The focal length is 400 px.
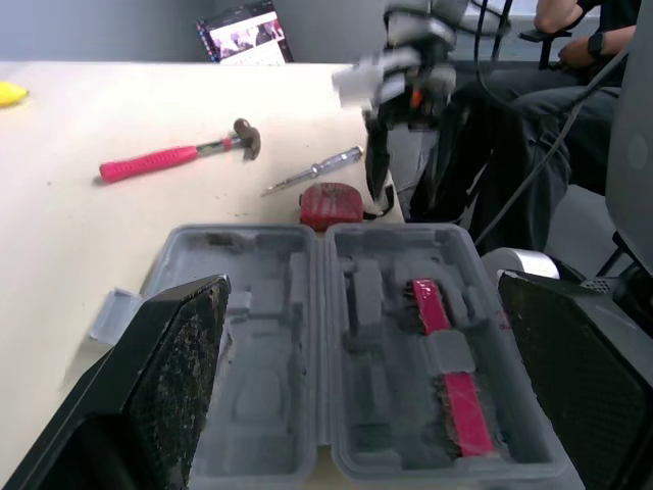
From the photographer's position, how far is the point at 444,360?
0.241 m

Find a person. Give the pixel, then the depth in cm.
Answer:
[574,44], 104.5 cm

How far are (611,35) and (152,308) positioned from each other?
49.53 inches

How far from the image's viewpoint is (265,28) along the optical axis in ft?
3.347

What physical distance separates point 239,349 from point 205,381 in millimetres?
179

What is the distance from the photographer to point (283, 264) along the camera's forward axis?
12.24 inches

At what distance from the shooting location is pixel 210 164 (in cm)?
43.6

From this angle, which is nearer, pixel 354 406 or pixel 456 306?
pixel 354 406

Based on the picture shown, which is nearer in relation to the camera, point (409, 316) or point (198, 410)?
point (198, 410)

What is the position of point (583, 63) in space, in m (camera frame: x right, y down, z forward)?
(0.664, -0.466, 1.033)

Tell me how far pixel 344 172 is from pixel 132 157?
23.4 centimetres

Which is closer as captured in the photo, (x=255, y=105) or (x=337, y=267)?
(x=337, y=267)

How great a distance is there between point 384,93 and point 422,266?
0.133 metres

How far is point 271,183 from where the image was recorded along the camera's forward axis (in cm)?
41.2

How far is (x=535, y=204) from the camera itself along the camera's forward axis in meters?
0.848

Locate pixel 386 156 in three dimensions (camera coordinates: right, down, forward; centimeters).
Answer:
(5.1, -7.5, 34.6)

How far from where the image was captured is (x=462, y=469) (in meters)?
0.196

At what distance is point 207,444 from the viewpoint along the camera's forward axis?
0.211 meters
